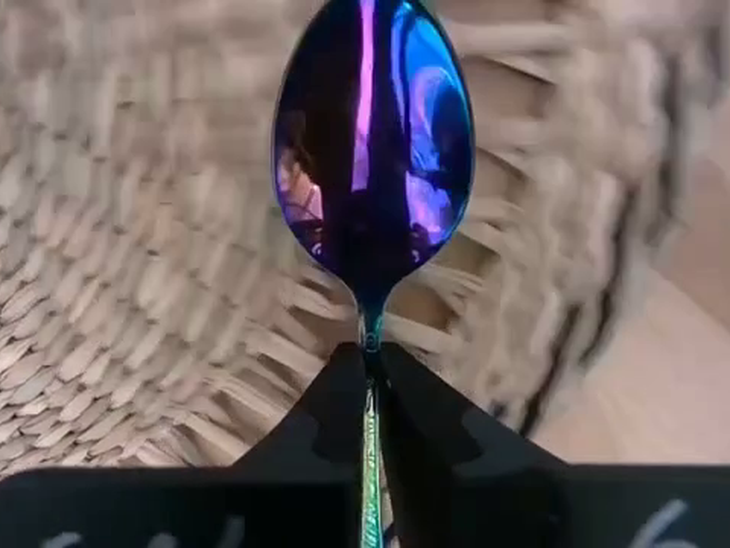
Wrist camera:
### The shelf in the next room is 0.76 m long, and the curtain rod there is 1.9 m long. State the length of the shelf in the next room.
0.76 m

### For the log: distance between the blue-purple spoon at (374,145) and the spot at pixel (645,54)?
Roughly 54 mm

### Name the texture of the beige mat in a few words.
Woven, with braided strands

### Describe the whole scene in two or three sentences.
A shiny spoon with a blue and purple bowl and a greenish handle is held upright in the view by black gripper fingers. Behind it is a beige woven mat, partly blurred, with a pale tan surface visible at the right.

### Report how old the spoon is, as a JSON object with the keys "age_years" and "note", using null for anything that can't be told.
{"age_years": null, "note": "The spoon's age can't be told from the photo."}

